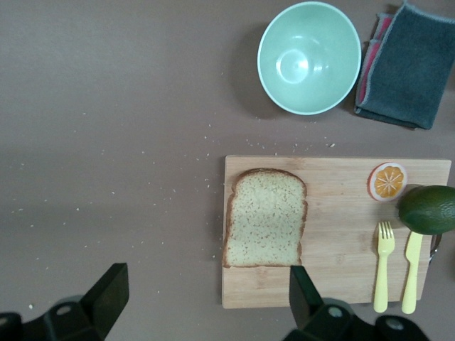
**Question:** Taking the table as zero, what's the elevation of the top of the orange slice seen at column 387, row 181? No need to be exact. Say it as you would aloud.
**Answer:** Two centimetres.

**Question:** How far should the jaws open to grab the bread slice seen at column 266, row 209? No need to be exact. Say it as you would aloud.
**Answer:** Eleven centimetres.

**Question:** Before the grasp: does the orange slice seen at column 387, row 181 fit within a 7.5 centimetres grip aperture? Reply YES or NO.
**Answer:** YES.

